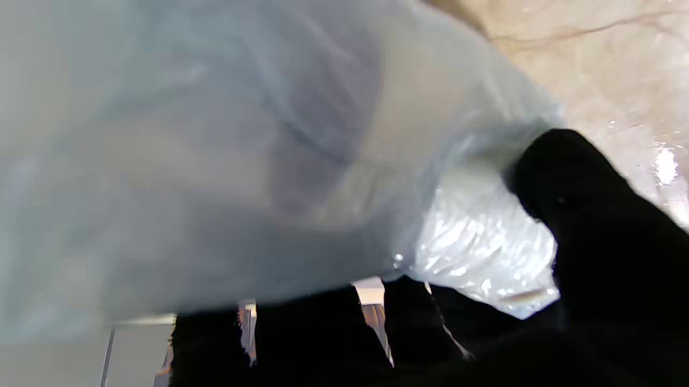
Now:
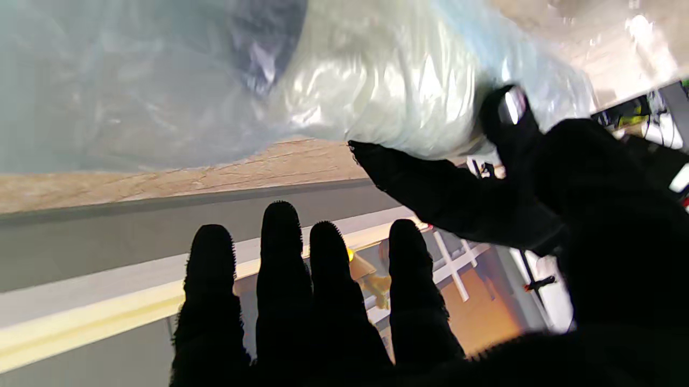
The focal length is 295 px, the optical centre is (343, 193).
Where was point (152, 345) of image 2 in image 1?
[85, 354]
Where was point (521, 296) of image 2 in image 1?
out of view
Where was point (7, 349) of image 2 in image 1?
out of view
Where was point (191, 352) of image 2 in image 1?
on the gripper
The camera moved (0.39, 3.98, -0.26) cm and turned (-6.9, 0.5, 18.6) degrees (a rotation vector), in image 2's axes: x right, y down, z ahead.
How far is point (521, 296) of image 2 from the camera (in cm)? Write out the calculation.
Same point in image 1: out of view, so can't triangulate
Depth by eye ≈ 100.4 cm
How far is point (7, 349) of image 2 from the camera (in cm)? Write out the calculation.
Same point in image 1: out of view, so can't triangulate
Depth by eye ≈ 26.3 cm
